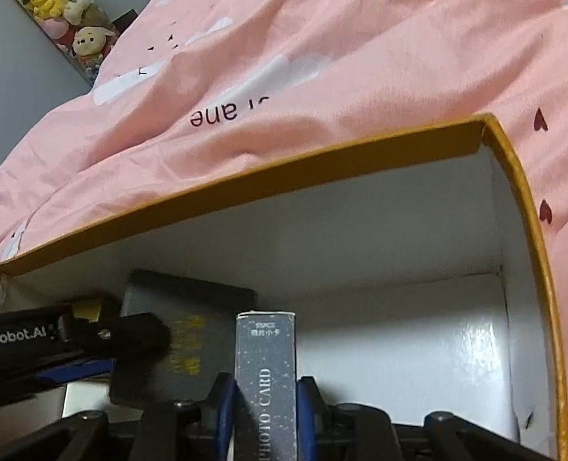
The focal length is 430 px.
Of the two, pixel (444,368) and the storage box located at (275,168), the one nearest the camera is the storage box located at (275,168).
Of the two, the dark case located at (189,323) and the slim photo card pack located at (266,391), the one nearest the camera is the slim photo card pack.
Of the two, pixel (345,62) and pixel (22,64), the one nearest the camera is pixel (345,62).
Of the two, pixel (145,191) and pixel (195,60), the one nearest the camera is pixel (145,191).
